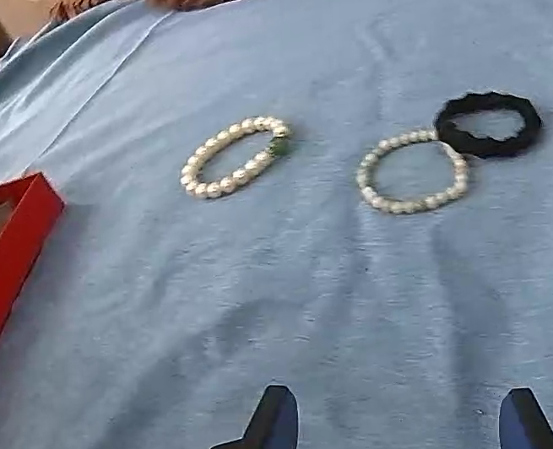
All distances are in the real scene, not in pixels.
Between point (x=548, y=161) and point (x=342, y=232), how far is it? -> Roughly 110 millimeters.
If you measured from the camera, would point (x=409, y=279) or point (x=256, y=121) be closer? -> Point (x=409, y=279).
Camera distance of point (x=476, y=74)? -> Roughly 300 millimeters.
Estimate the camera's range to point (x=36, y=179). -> Roughly 376 millimeters.
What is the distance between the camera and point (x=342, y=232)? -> Roughly 255 millimeters.
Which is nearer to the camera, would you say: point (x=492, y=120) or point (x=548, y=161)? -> Point (x=548, y=161).
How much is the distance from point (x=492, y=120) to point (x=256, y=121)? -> Roughly 155 millimeters.
